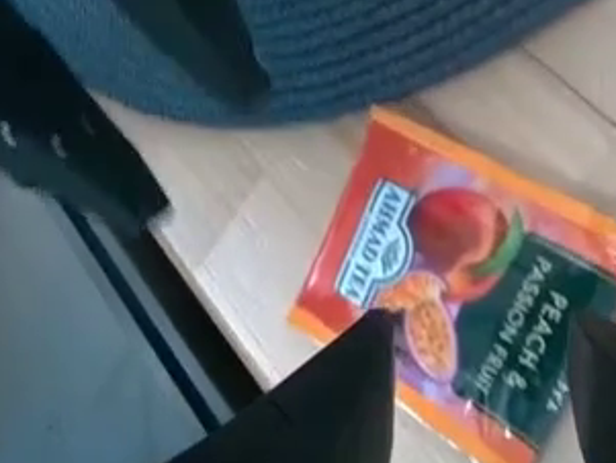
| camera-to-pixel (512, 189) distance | 14.6 cm. |
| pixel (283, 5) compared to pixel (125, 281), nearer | Pixel (283, 5). |
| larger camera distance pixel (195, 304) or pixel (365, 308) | Pixel (195, 304). |
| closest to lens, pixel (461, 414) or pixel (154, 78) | Pixel (461, 414). |
